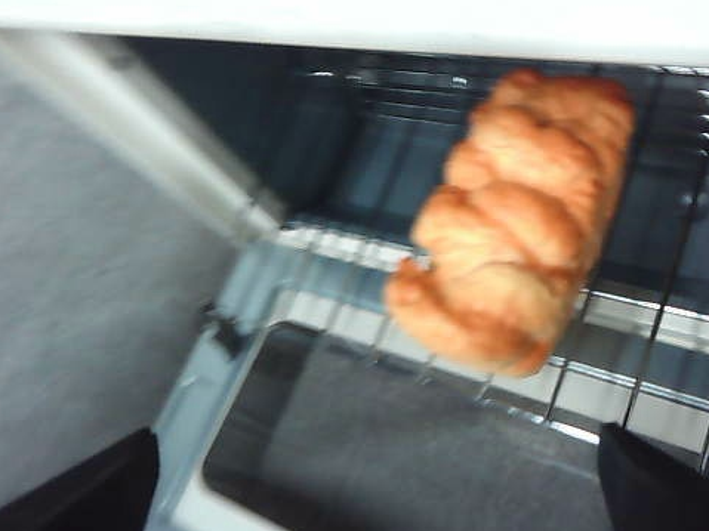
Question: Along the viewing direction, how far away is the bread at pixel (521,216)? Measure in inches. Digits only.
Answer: 7.8

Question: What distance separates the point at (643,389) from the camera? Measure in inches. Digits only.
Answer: 10.9

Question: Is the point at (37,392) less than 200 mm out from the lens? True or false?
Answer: false

